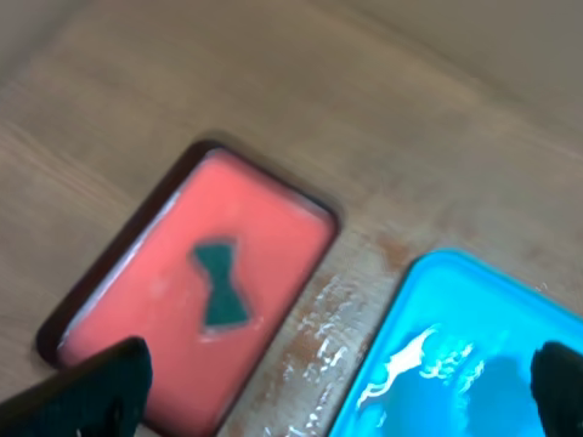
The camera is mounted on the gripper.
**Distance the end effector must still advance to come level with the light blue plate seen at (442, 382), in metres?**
Around 0.228 m.

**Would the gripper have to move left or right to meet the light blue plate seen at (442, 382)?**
Right.

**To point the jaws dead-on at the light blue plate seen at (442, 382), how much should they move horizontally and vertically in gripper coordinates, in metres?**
Right by 0.107 m / down by 0.267 m.

